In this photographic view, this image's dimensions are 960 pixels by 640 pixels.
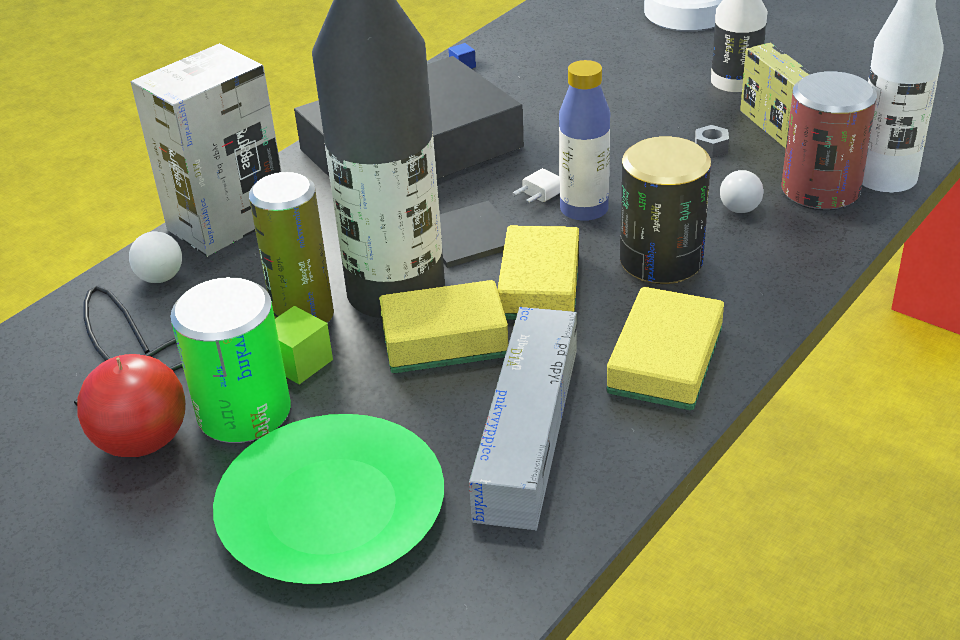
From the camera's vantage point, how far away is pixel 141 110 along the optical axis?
1.115 meters

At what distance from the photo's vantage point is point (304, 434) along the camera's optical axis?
0.951 metres

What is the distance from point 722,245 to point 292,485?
460 mm

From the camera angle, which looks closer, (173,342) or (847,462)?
(173,342)

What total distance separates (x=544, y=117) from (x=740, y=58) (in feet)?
0.715

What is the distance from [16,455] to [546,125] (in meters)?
0.638

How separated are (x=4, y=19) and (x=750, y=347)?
3.343 metres

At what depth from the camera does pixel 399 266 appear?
104.5 cm

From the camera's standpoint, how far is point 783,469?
2165 millimetres

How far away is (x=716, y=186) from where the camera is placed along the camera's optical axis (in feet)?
3.989

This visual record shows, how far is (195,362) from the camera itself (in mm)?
916

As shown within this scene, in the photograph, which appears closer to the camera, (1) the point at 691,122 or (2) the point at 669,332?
(2) the point at 669,332

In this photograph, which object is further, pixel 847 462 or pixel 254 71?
pixel 847 462

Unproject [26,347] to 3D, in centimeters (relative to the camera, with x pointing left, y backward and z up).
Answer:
(38.8, -107.1, -2.4)

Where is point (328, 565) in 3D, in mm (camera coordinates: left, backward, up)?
(103, -851, -167)

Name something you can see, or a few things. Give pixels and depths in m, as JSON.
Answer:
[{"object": "box", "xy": [524, 420], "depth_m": 0.909}]

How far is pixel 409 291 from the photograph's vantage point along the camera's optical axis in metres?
1.049

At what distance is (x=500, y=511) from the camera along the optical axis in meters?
0.876
